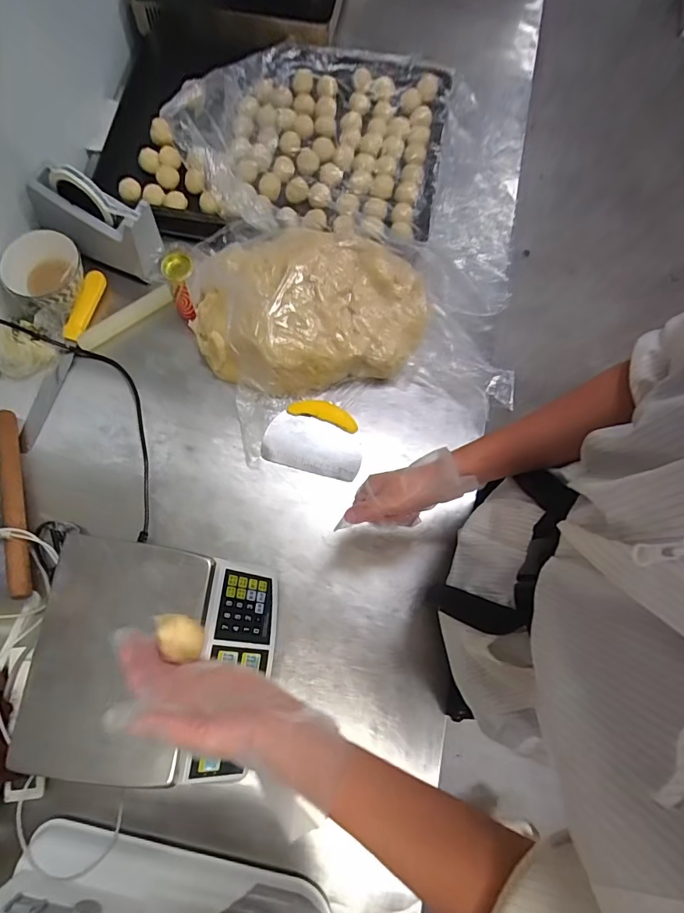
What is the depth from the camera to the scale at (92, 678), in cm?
58.9
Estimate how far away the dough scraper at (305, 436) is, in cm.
71.3
